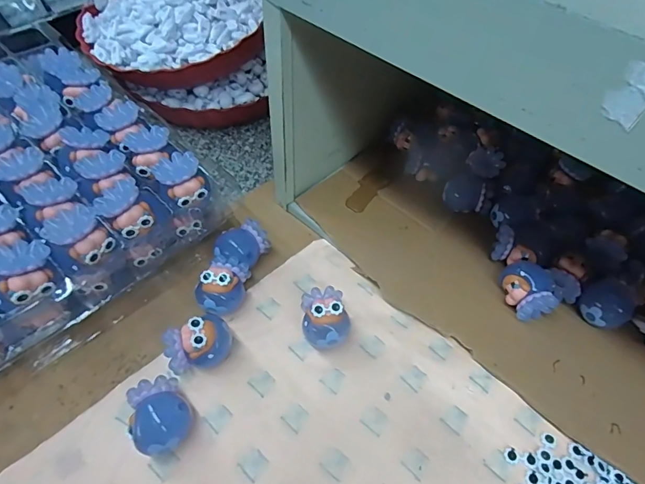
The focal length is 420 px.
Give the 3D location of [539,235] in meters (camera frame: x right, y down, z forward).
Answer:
(0.213, -0.006, 0.400)

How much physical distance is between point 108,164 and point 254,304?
0.17 metres

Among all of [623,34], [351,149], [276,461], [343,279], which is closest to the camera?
[623,34]

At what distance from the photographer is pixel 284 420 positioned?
13.18 inches

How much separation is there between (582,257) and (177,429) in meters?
0.37

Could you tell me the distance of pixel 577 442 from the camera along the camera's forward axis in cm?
32.1

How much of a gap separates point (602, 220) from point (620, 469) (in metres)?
0.23

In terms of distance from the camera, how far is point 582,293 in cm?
37.3

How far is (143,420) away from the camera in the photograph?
30.2 cm

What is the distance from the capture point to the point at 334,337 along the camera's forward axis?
34.5 cm

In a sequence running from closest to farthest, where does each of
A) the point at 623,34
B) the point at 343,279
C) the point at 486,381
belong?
1. the point at 623,34
2. the point at 486,381
3. the point at 343,279

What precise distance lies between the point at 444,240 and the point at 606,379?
0.608 ft

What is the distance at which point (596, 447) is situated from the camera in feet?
1.04

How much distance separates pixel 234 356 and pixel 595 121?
1.020 ft

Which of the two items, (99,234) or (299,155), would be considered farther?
(299,155)

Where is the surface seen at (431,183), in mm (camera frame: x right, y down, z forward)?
(125, -66, 469)

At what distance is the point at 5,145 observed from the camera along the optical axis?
1.244 ft

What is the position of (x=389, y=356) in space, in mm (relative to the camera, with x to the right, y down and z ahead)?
(59, 100, 363)

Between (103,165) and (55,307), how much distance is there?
0.12 m

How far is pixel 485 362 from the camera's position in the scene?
35.7cm

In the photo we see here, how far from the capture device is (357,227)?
0.44 meters

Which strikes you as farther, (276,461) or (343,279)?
(343,279)

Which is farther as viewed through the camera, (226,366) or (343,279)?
(343,279)
